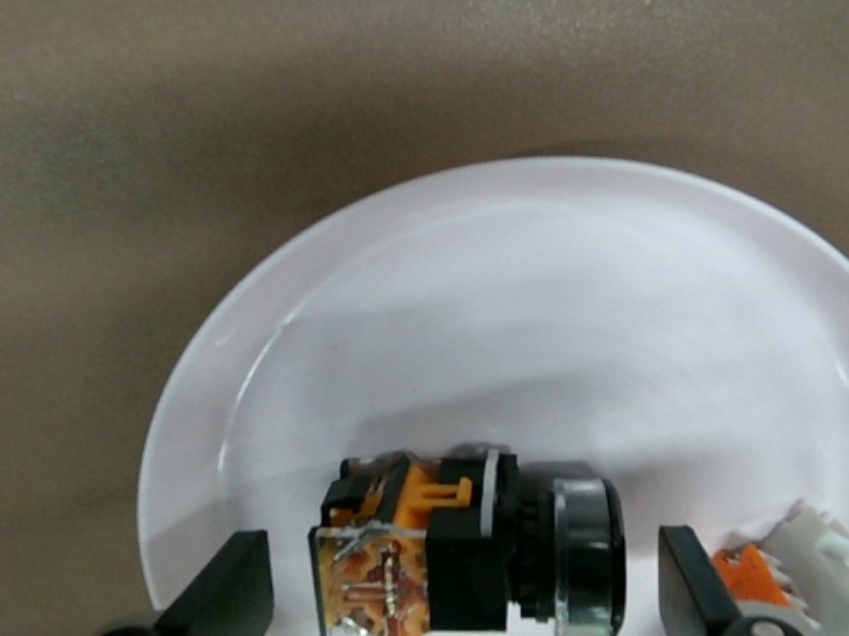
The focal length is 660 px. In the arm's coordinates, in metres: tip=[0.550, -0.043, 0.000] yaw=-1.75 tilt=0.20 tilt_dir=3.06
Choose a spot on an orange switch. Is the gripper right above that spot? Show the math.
Orange switch: pixel (470, 556)
Where the gripper would land: (463, 539)
Error right in the image: about 0.003 m
Error up in the image: about 0.014 m, ignoring height (the point only appears below the landing spot because of the viewpoint)
Image right, in the arm's axes = (cos(yaw), sin(yaw)) = (cos(-1.75), sin(-1.75)) = (-0.178, -0.984)
Image up, in the arm's axes = (-sin(yaw), cos(yaw)) = (0.984, -0.178)
Move = error right * image right + error up * image up = 0.003 * (-0.178, -0.984) + 0.014 * (0.984, -0.178) = (0.013, -0.005) m
Target = tip + move = (0.550, -0.043) + (0.013, -0.005) = (0.563, -0.048) m
Distance to move = sqrt(0.013^2 + (-0.005)^2) = 0.014 m
Lined up (within 0.02 m)? 0.014 < 0.02, so yes
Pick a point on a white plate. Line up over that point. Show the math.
White plate: pixel (538, 315)
Where the gripper would land: (463, 539)
Error right in the image: about 0.019 m
Error up in the image: about 0.057 m
Image right, in the arm's axes = (cos(yaw), sin(yaw)) = (cos(-1.75), sin(-1.75)) = (-0.178, -0.984)
Image up, in the arm's axes = (-sin(yaw), cos(yaw)) = (0.984, -0.178)
Move = error right * image right + error up * image up = 0.019 * (-0.178, -0.984) + 0.057 * (0.984, -0.178) = (0.053, -0.029) m
Target = tip + move = (0.550, -0.043) + (0.053, -0.029) = (0.603, -0.072) m
Distance to move = sqrt(0.053^2 + (-0.029)^2) = 0.060 m
Already lined up (within 0.02 m)? 0.060 >= 0.02, so no
